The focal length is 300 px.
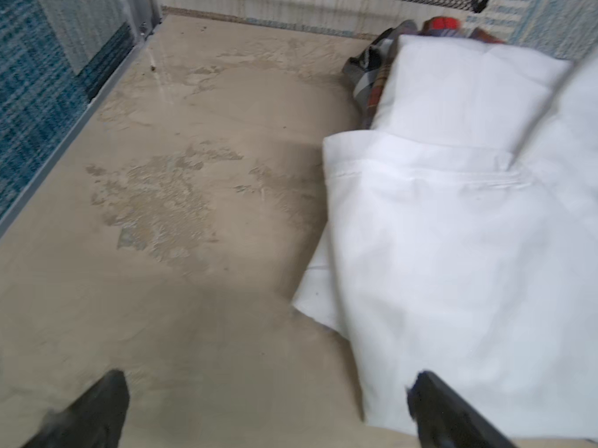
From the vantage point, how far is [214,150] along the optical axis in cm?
27.1

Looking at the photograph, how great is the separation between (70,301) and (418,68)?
278 mm

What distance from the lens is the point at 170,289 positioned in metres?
0.20

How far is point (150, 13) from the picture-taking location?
0.38m

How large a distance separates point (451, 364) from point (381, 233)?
72 millimetres

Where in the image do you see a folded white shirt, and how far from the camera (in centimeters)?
[484,258], 17.2 centimeters

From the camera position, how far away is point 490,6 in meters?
0.39

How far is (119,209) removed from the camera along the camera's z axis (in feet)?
0.75

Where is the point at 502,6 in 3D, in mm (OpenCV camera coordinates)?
(252, -255, 384)

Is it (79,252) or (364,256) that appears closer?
(364,256)

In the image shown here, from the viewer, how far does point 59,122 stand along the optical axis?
0.30m

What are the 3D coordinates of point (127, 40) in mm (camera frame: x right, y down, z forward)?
(-223, -224, 366)

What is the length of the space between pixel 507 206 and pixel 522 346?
0.07 metres

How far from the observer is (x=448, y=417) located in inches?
3.16

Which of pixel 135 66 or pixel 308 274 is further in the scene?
pixel 135 66

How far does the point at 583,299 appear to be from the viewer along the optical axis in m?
0.16

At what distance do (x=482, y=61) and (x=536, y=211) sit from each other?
0.10m

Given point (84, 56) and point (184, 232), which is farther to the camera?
point (84, 56)
